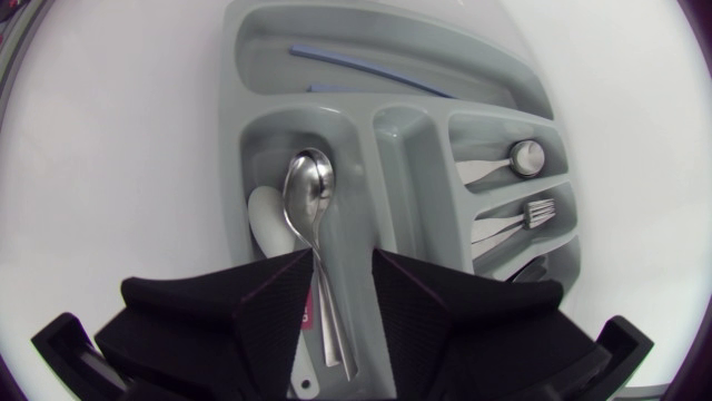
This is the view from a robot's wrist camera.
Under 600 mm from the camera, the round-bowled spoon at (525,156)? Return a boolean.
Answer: true
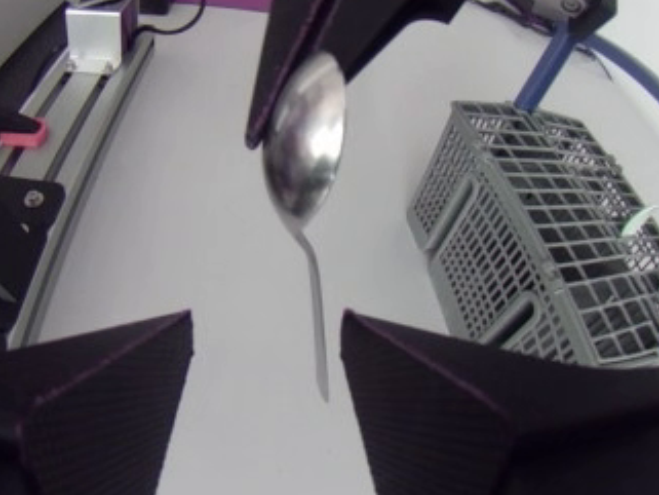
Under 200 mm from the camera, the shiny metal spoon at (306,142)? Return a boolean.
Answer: true
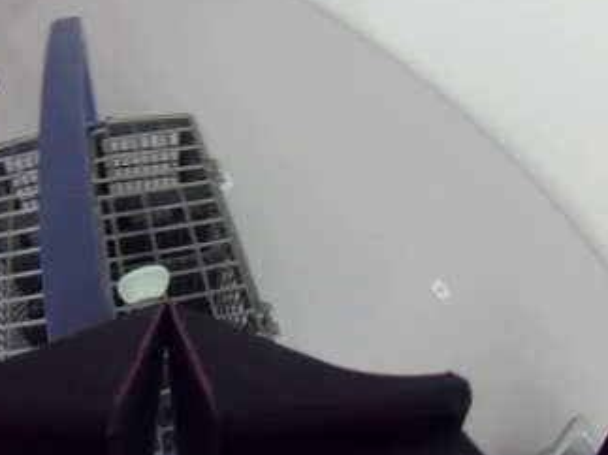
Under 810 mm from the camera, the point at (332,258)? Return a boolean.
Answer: true
